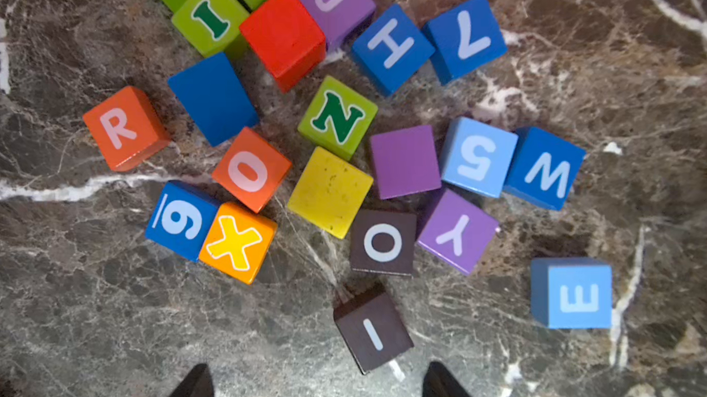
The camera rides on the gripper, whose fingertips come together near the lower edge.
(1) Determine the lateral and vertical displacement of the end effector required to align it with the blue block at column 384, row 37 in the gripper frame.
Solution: Right: 1.3 inches, then up: 2.8 inches
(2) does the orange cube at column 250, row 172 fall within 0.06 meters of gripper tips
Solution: No
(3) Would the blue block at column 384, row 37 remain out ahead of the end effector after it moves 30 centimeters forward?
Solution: No
